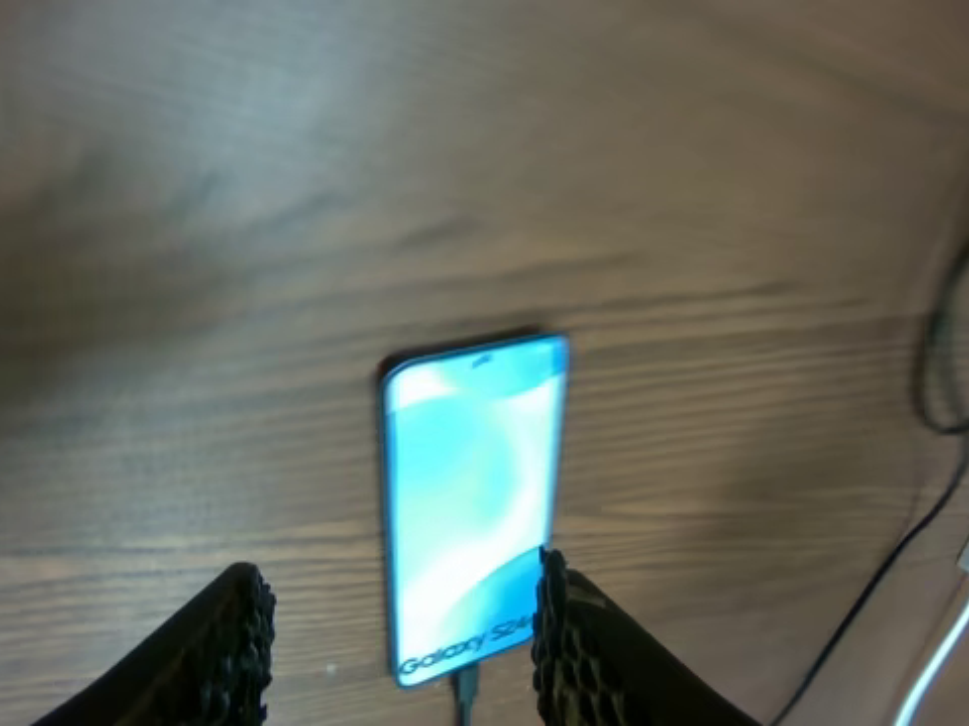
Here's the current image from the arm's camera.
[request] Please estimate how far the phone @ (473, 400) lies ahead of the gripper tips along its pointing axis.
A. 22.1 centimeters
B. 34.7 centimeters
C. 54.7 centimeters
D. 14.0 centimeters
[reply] D
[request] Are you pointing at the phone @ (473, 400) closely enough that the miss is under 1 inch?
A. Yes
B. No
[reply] B
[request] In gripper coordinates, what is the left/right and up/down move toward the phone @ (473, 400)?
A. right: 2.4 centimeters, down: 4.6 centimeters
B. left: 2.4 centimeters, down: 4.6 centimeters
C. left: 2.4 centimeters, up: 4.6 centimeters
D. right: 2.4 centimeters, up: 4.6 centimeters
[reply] A
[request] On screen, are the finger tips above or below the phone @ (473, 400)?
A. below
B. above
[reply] A
